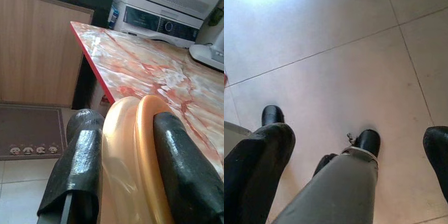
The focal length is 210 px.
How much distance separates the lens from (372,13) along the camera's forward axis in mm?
614

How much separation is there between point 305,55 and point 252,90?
203 millimetres

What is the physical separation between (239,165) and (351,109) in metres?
0.56

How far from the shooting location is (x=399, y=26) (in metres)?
0.60

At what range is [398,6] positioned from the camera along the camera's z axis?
601mm

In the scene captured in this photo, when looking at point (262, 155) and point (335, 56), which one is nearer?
point (262, 155)

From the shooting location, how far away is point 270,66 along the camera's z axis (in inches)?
26.27

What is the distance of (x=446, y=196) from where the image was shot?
0.270 ft

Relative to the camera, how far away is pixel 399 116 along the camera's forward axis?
1.949ft

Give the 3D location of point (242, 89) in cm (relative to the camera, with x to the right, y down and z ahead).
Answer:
(-29.9, -7.3, 68.3)

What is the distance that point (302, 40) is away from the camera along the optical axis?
2.134ft

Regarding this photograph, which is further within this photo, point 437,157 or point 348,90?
point 348,90

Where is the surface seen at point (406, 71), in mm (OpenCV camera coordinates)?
(203, -115, 593)

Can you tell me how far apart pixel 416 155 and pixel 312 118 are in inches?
12.53

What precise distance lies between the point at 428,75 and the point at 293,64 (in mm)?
400

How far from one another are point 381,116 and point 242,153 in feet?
1.83

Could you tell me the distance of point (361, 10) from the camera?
0.62 meters

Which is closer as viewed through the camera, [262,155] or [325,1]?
[262,155]

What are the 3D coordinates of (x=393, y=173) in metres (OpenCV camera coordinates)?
(0.166, 0.176, 0.597)

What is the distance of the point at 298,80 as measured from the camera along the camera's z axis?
64.8 cm

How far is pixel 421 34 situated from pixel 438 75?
5.03 inches
